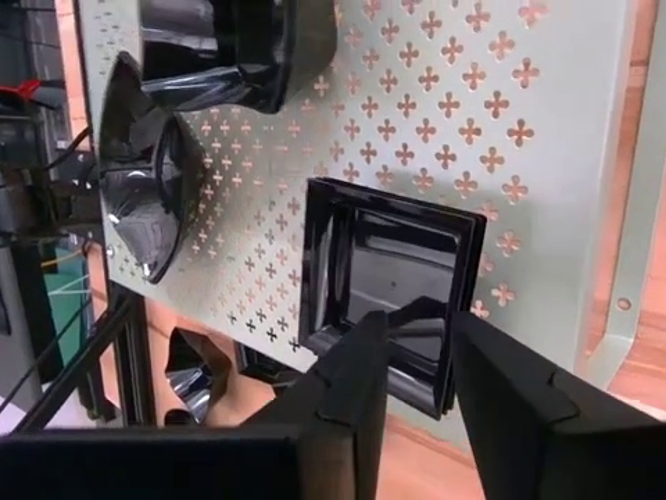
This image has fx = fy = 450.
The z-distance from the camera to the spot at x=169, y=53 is 18 centimetres.
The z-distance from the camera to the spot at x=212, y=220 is 24 centimetres.
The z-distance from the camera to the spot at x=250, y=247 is 22 centimetres.
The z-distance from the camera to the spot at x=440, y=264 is 13 centimetres.
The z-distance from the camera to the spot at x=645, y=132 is 21 centimetres.
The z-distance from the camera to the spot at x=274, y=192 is 20 centimetres.
